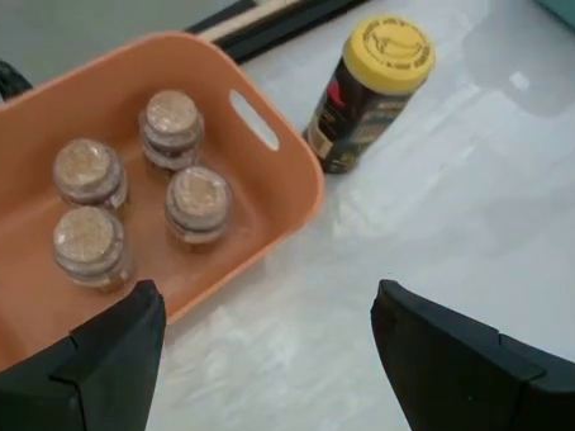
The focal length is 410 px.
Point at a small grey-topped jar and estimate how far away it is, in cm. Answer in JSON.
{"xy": [89, 170], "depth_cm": 22.9}
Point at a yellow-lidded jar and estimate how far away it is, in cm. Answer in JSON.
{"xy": [386, 62], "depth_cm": 22.3}
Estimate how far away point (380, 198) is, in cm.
31.8
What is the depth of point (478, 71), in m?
0.377
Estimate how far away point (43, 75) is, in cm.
131.3
